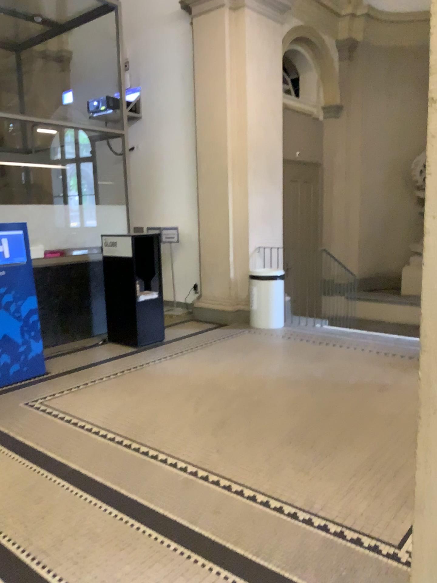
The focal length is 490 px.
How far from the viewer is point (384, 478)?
2623mm

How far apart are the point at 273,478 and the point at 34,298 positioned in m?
3.12

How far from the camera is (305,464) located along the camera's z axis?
110 inches

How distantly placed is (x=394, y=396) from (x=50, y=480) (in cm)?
255

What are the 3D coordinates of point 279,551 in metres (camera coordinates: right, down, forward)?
(0.26, 1.11, 2.08)

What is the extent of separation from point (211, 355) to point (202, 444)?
1.91m

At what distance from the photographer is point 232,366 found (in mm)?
4598

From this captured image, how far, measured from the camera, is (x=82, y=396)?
3.94 metres

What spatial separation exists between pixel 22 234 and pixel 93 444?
2234 mm

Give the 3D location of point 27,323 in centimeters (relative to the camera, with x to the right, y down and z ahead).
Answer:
(-173, 30, 438)

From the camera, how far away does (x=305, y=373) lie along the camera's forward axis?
4.38 meters

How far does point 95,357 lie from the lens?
196 inches

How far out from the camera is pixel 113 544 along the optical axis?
2158mm

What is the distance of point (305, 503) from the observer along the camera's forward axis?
2418 mm

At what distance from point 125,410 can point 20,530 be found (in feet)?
4.65

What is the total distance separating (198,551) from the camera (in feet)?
6.86

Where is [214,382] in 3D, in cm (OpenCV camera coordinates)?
(-5, 80, 419)

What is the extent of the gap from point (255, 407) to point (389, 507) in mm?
1411
